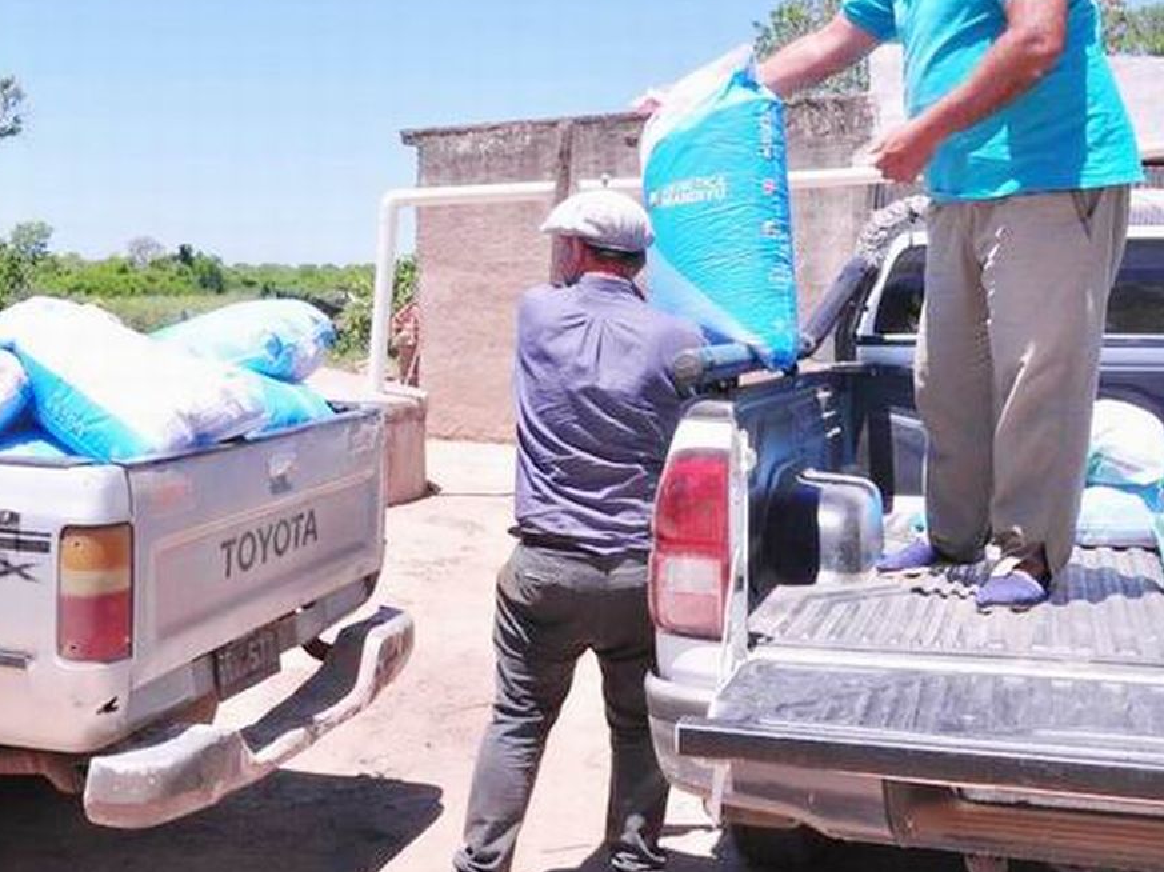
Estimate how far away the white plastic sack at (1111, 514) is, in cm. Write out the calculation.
Opposite edges: (1077, 518), (1156, 518)
Physical size ≈ 22.3 cm
Size in pixels = 1156 − 1077 = 79 px
Focal length ≈ 1650 px
Depth = focal length × physical size / size in pixels = 1650 × 22.3 / 79 = 465.8 cm
